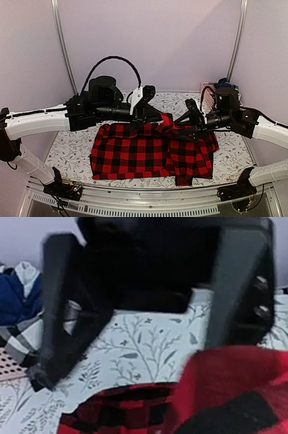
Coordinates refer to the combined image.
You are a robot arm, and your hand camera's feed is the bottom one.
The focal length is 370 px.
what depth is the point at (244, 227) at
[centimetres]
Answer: 15.4 centimetres
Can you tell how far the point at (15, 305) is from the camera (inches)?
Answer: 27.8 inches
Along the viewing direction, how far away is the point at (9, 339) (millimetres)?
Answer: 587 millimetres
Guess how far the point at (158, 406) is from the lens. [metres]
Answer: 0.515 metres
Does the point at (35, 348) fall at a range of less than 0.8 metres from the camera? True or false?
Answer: true
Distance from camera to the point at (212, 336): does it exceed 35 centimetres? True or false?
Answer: false
